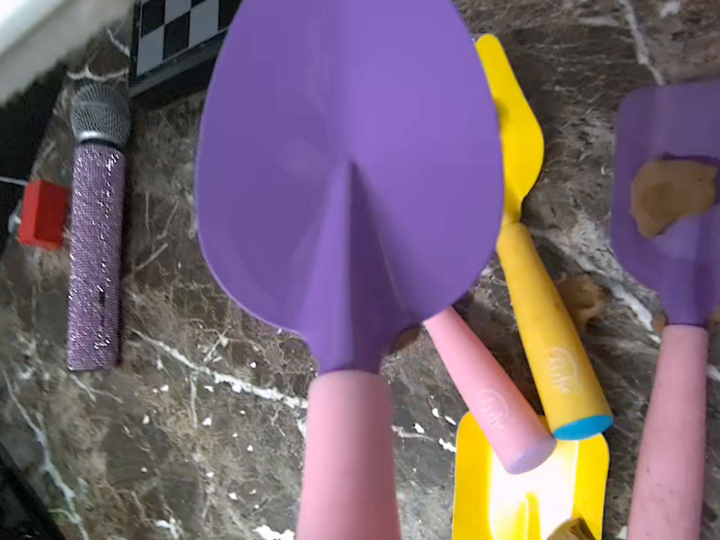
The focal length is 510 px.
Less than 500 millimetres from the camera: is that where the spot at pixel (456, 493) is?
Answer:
yes
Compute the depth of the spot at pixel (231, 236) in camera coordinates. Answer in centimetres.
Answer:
The camera is 11.4 centimetres from the spot at pixel (231, 236).
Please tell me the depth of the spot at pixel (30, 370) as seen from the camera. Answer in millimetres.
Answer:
496 millimetres or so.
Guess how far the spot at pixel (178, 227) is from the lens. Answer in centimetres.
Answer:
That's 42.2 centimetres.
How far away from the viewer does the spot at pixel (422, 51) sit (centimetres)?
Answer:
Estimated at 11.6 centimetres.
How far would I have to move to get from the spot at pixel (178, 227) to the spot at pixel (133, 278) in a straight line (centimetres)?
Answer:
Estimated: 6.5 centimetres.
